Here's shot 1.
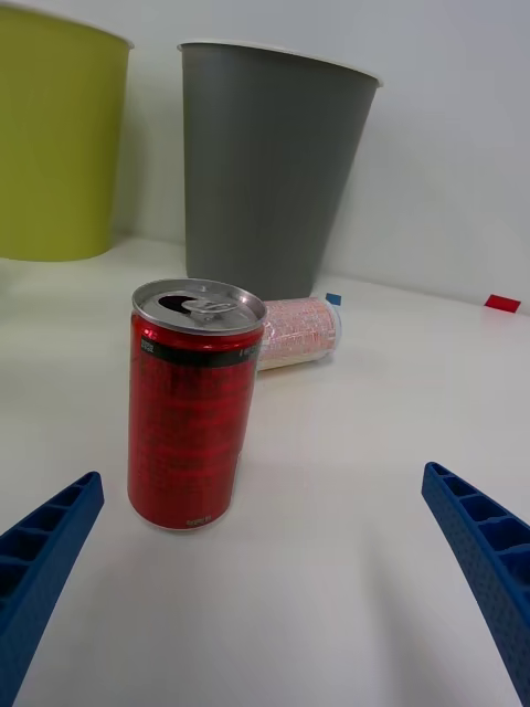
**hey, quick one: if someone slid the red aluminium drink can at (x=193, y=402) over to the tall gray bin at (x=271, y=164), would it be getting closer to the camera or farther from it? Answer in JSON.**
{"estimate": "farther"}

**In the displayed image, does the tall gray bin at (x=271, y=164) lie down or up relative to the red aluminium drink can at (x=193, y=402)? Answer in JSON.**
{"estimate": "up"}

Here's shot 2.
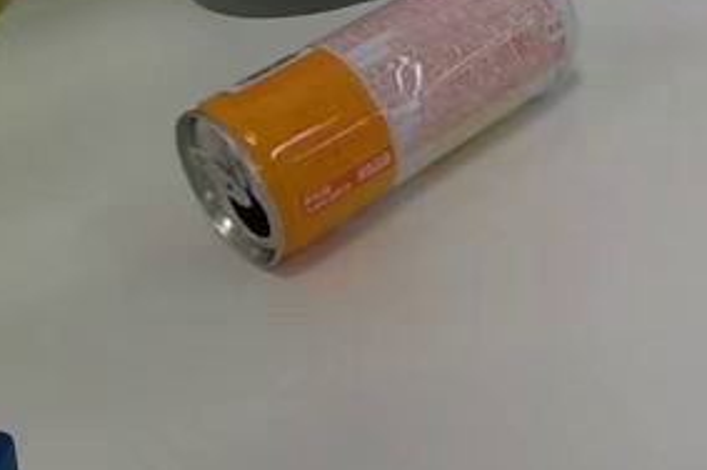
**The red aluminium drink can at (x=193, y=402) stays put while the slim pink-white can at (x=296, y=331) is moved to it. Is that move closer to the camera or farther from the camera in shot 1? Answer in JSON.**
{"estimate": "closer"}

